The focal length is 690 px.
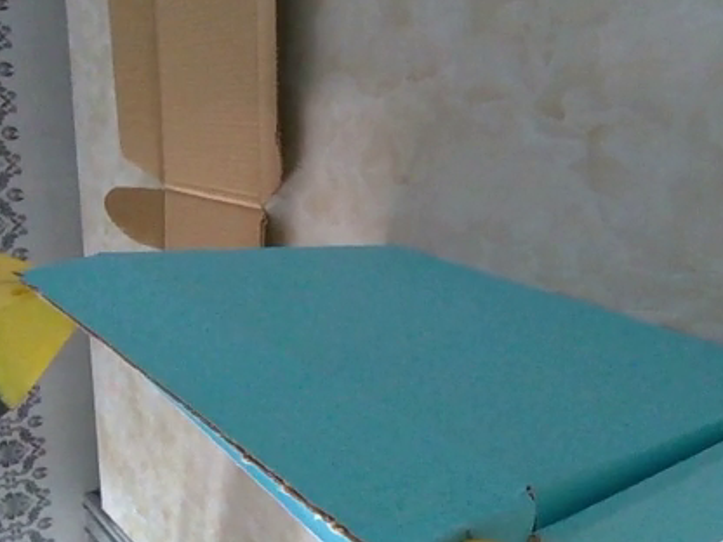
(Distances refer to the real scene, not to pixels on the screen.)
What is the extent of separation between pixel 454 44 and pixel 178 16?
0.847 feet

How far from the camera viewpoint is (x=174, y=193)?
1.677ft

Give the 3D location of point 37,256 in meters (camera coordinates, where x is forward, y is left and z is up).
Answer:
(0.734, 0.327, 0.013)

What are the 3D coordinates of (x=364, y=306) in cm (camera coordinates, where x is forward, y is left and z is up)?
(20.5, -0.1, -1.1)

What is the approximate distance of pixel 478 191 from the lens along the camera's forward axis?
27.4 centimetres

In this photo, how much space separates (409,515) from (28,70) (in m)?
0.738

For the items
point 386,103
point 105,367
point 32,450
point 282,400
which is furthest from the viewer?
point 32,450

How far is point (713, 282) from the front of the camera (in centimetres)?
19.8

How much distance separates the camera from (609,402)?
0.143 meters

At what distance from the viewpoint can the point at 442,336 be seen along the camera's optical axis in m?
0.182

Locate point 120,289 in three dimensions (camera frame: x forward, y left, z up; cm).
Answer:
(19.7, 6.6, -0.5)

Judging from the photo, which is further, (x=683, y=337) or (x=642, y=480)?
(x=683, y=337)

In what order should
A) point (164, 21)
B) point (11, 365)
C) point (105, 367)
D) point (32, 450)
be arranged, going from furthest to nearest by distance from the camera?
point (32, 450) > point (105, 367) > point (164, 21) > point (11, 365)

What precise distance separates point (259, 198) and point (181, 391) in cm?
28.6

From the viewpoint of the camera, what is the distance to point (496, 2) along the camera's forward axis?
0.261 meters

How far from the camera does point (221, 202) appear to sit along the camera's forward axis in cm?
45.4

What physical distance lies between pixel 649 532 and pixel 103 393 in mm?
660

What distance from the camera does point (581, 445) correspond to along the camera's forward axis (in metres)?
0.120

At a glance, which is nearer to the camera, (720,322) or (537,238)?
(720,322)

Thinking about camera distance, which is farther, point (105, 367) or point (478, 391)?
point (105, 367)

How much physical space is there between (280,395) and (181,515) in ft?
1.578

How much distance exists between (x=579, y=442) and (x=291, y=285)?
123 millimetres

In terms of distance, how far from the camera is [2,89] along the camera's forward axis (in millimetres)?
704
